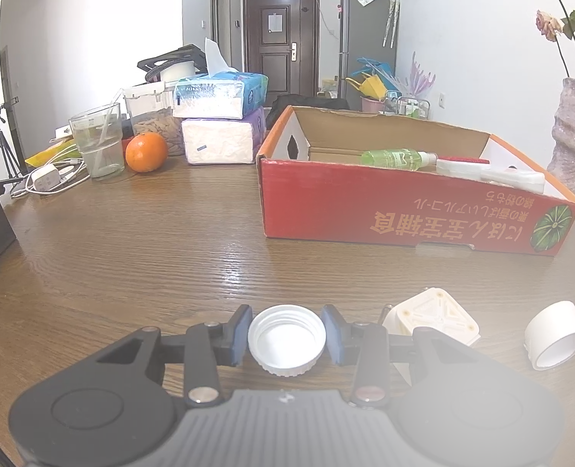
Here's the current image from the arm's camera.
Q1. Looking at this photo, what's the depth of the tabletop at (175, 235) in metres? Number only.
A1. 0.242

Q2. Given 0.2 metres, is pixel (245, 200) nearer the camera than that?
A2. no

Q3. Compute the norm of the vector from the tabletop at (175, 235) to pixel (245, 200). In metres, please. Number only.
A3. 0.084

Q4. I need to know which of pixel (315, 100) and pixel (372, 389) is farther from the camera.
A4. pixel (315, 100)

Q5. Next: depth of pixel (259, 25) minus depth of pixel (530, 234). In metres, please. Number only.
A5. 3.334

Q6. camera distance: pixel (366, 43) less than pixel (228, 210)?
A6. no

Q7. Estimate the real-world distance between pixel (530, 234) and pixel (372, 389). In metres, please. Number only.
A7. 0.256

